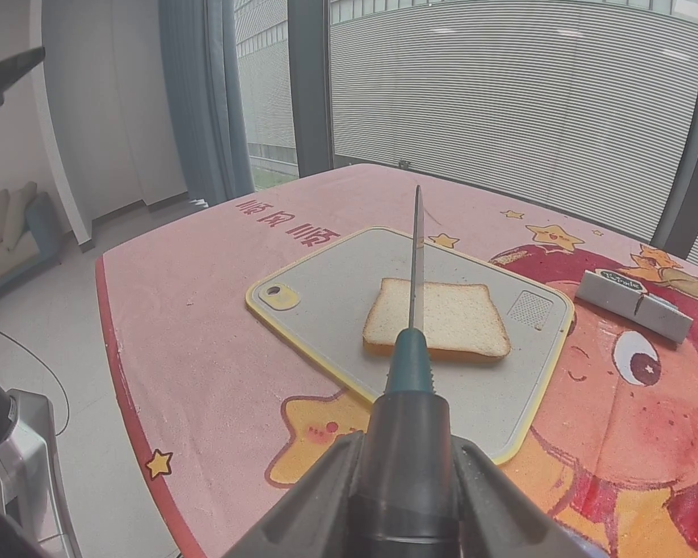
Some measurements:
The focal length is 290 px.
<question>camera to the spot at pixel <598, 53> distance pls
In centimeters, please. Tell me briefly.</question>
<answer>Approximately 46.3cm.</answer>
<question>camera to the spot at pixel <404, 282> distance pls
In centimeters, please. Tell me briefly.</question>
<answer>Approximately 24.8cm.</answer>
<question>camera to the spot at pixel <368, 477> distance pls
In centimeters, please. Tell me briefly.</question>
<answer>Approximately 6.5cm.</answer>
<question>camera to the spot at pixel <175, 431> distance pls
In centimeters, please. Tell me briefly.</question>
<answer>Approximately 16.6cm.</answer>
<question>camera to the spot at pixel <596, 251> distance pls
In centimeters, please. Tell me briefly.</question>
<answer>Approximately 30.1cm.</answer>
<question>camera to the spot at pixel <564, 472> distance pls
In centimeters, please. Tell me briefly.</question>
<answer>Approximately 11.5cm.</answer>
